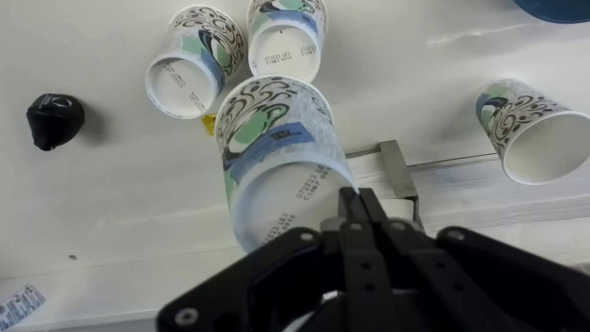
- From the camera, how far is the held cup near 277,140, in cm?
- roughly 17.7 centimetres
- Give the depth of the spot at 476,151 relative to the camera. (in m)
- roughly 0.493 metres
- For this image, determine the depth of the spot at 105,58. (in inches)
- roughly 16.2 inches
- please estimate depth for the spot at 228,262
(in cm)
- roughly 63.7 centimetres
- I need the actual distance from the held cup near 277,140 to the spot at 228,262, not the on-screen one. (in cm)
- roughly 50.9 centimetres
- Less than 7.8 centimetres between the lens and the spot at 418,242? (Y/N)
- N
